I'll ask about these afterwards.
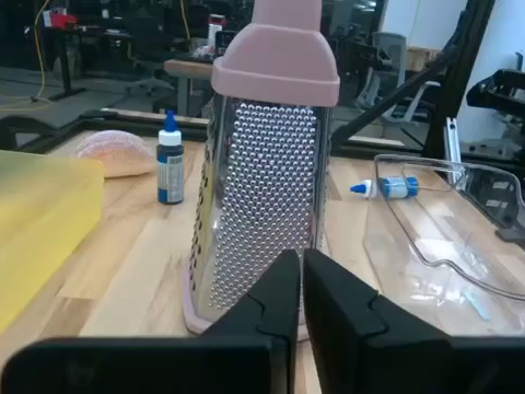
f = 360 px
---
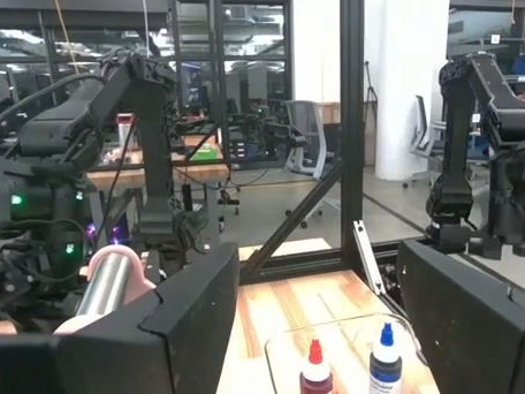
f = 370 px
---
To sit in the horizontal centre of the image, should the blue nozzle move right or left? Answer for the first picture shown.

right

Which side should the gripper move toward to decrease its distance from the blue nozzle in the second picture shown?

right

